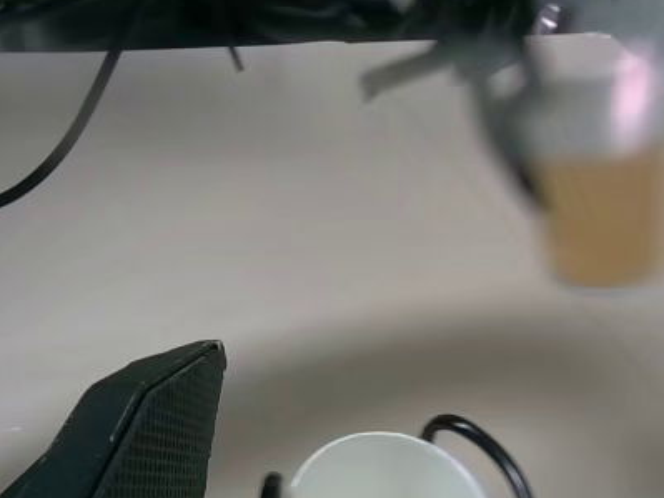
Operator: What distance is pixel (535,150) from the camera at? A rough figure will do.
Robot: around 24 centimeters
Operator: Which sits in front relative to the camera, pixel (330,477) or pixel (138,390)?
Robot: pixel (138,390)
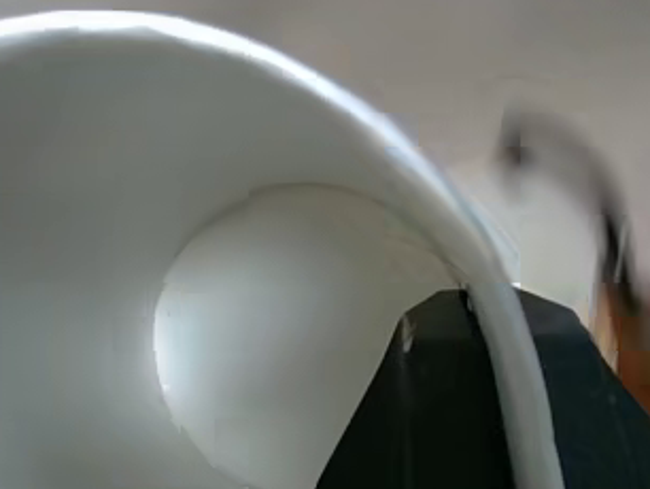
Operator: What distance is pixel (236,341) from the camera at? A rough figure will do.
Robot: around 13 centimeters
Operator: Which sits in front relative to the camera, pixel (430,485) or pixel (289,247)?
Robot: pixel (430,485)
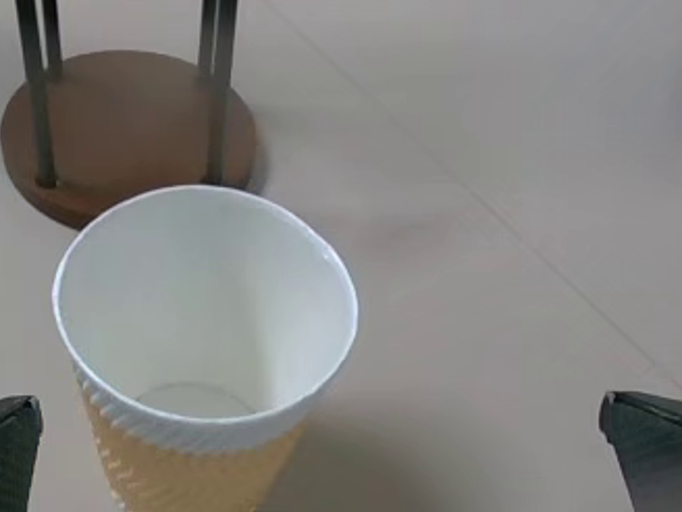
Operator: What distance is pixel (123,63) from the camera at? A rough figure will do.
Robot: around 37 centimeters
Operator: Which sits in front relative to the camera, pixel (658,506) or pixel (200,381)?
Robot: pixel (658,506)
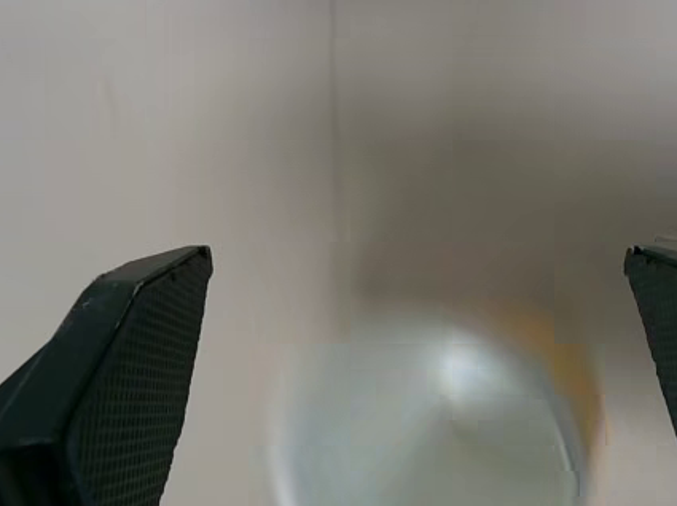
Operator: What distance is pixel (136,293) from the camera at? A rough figure will do.
Robot: around 8 centimeters
Operator: Which sits in front relative to the camera, pixel (660,252) or pixel (357,120)?
Robot: pixel (660,252)
